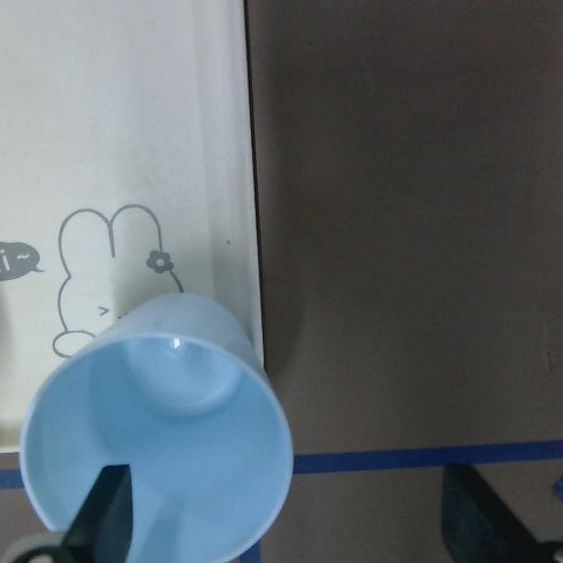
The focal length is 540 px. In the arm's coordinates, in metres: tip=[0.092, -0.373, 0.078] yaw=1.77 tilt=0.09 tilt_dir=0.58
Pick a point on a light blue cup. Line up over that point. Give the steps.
Light blue cup: at (158, 434)
Going straight down, the gripper lands at: (292, 478)
Offset right in the image ≈ -0.049 m
Offset up in the image ≈ -0.015 m (measured parallel to the ground, though from here the point appears above the landing spot)
Image right, in the arm's axes = (cos(yaw), sin(yaw)) = (cos(1.77), sin(1.77)) = (-0.198, 0.980)
Image up, in the arm's axes = (-sin(yaw), cos(yaw)) = (-0.980, -0.198)
Move = offset right * image right + offset up * image up = -0.049 * (-0.198, 0.980) + (-0.015) * (-0.980, -0.198) = (0.024, -0.045) m
Goal = tip + move = (0.092, -0.373) + (0.024, -0.045) = (0.116, -0.418) m
Distance to move = sqrt(0.024^2 + (-0.045)^2) = 0.051 m
Lined up before moving (within 0.02 m)? 0.051 >= 0.02, so no
